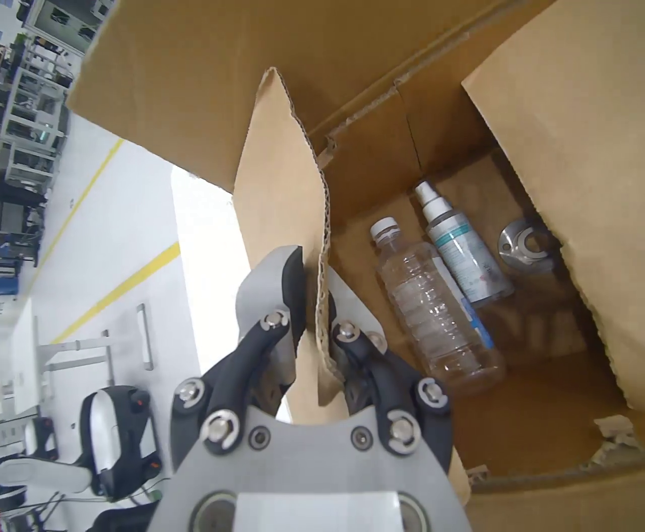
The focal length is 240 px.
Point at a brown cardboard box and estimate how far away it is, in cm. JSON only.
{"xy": [375, 76], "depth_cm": 15.0}
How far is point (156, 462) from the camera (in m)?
1.517
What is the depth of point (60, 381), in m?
2.441
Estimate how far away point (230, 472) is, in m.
0.052
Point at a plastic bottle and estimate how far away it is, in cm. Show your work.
Location: (457, 351)
Opposite edges: (402, 322), (458, 289)
Size in pixels = √((458 - 402)² + (322 - 289)²) = 65 px
Real size ≈ 6.8 cm
Depth = focal length · real size / size in pixels = 240 · 6.8 / 65 = 25.1 cm
